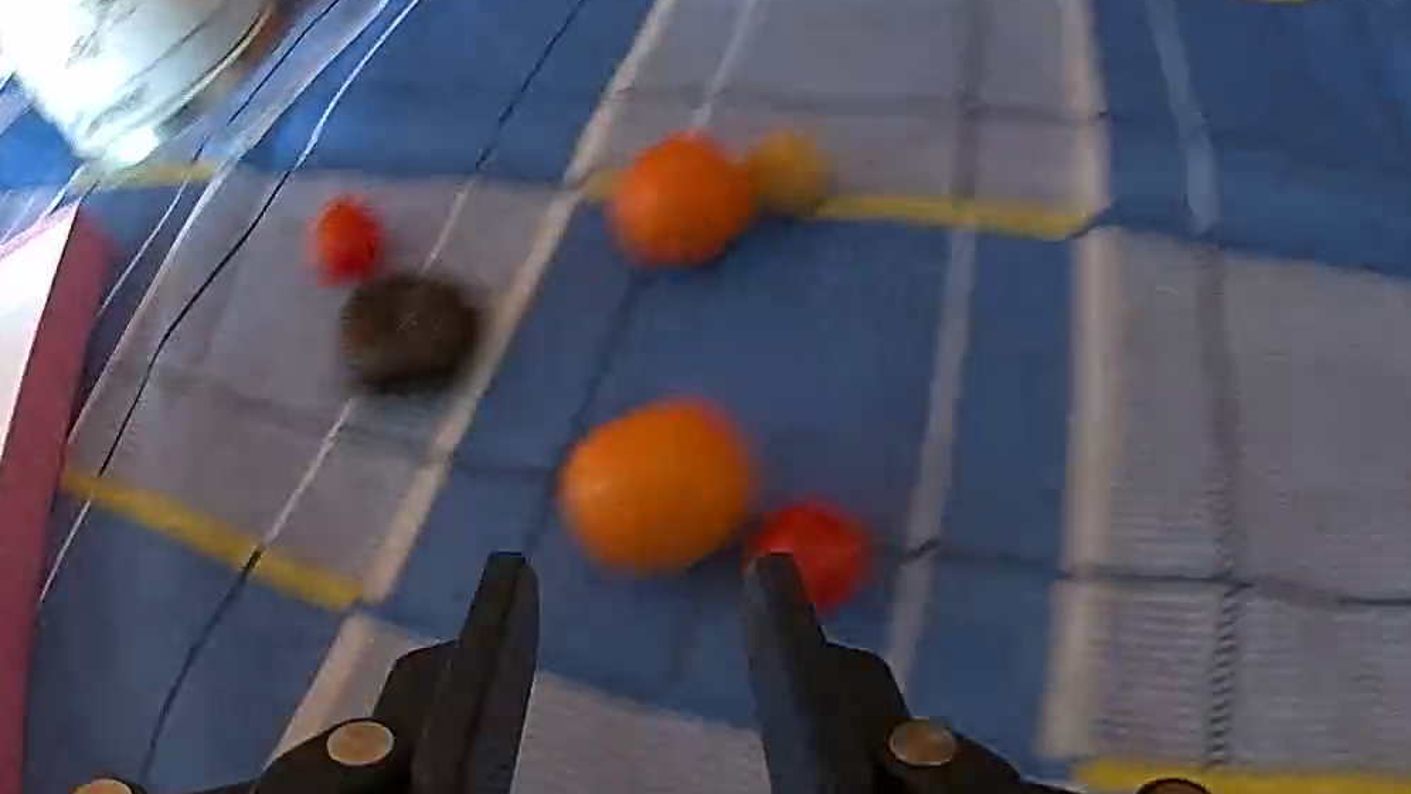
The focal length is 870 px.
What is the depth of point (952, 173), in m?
0.258
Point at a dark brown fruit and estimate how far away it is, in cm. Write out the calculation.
Pixel: (410, 331)
Edge pixels: (340, 332), (476, 332)
Span in the image = 476 - 340 = 136 px
Actual span ~ 4.1 cm
Depth = focal length * actual span / span in the image = 870 * 4.1 / 136 = 26.2 cm
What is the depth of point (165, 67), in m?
0.391
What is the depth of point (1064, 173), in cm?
24.6
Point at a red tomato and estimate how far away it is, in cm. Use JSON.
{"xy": [346, 234], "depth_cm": 28.3}
